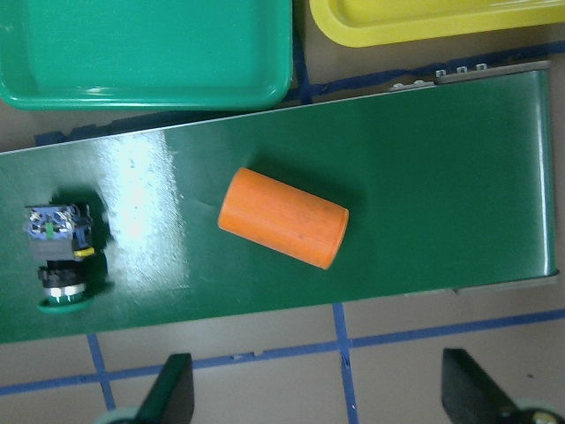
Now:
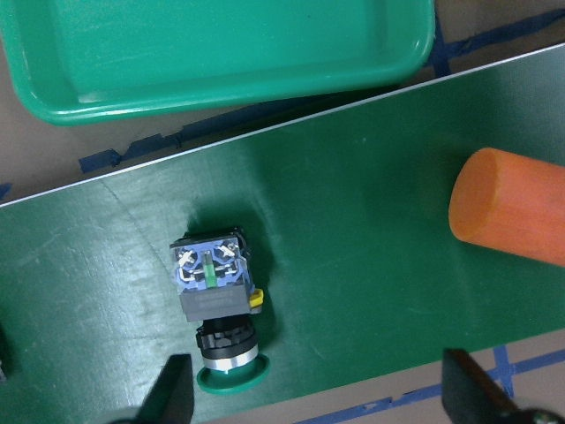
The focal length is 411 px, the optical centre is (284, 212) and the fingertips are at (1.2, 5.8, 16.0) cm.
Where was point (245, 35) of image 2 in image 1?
[161, 61]
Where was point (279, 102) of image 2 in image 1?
[184, 111]
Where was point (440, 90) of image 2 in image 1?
[263, 119]
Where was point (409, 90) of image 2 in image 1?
[246, 116]
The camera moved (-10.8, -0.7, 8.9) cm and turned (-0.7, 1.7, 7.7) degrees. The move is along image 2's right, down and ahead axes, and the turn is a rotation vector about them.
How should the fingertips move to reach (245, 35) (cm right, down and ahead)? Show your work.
In image 1: (161, 61)
Lens distortion: small
Without the rotation = (161, 61) rotated by (0.7, -1.7, -7.7) degrees = (127, 73)
Parallax in x = 127 − 245 = -118 px
Pixels from centre = 127 − 284 = -157 px
Depth = (focal length × move right − pixels from centre × move ahead) / parallax = (411 × (-10.8) − (-157) × 8.9) / (-118) = (-4438.8 − (-1397.3)) / (-118) = -3041.5 / (-118) = 25.8 cm
Right of the camera = (x − centre x) × depth / focal length = (245 − 284) × 25.8 / 411 = -2.4 cm
Down from the camera = (y − centre y) × depth / focal length = (35 − 212) × 25.8 / 411 = -11.1 cm
From the fingertips = (right, down, depth) − fingertips = (-2.4, -11.1, 25.8) − (1.2, 5.8, 16.0) = (-3.6, -16.9, 9.8) cm
Between the fingers? no
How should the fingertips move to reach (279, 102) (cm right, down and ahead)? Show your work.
In image 1: (184, 111)
Lens distortion: small
Without the rotation = (184, 111) rotated by (0.7, -1.7, -7.7) degrees = (158, 120)
Parallax in x = 158 − 279 = -121 px
Pixels from centre = 158 − 284 = -126 px
Depth = (focal length × move right − pixels from centre × move ahead) / parallax = (411 × (-10.8) − (-126) × 8.9) / (-121) = (-4438.8 − (-1121.4)) / (-121) = -3317.4 / (-121) = 27.4 cm
Right of the camera = (x − centre x) × depth / focal length = (279 − 284) × 27.4 / 411 = -0.3 cm
Down from the camera = (y − centre y) × depth / focal length = (102 − 212) × 27.4 / 411 = -7.3 cm
From the fingertips = (right, down, depth) − fingertips = (-0.3, -7.3, 27.4) − (1.2, 5.8, 16.0) = (-1.5, -13.1, 11.4) cm
Between the fingers? no
